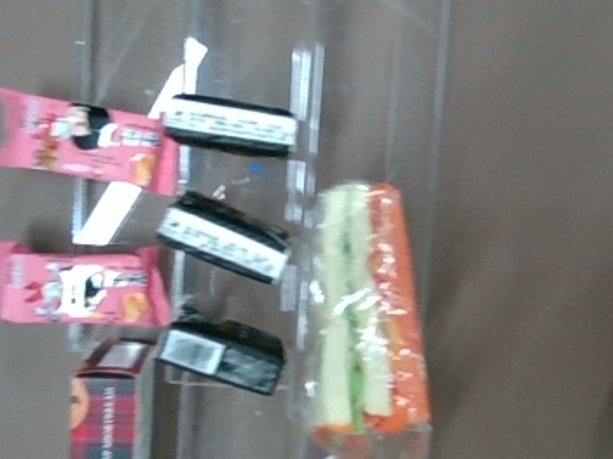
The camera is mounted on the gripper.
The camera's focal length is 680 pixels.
How far from the camera would you say the spot at pixel (x=495, y=196) is in centimeters?
around 54.5cm

between the spot at pixel (x=551, y=143) and the spot at pixel (x=166, y=339) which is further from camera
the spot at pixel (x=551, y=143)

Which would the camera see as farther away: the spot at pixel (x=601, y=356) or the spot at pixel (x=322, y=229)?
the spot at pixel (x=601, y=356)

Estimate the distance between the camera and the spot at pixel (x=330, y=135). I need it in centimeters.
around 53.6cm

The spot at pixel (x=330, y=135) from the spot at pixel (x=507, y=4), distance in centimeters?
around 17.6cm

What is the Euclidean distance between the spot at pixel (x=551, y=143) and the spot at pixel (x=495, y=196) in centimeters?
around 6.4cm

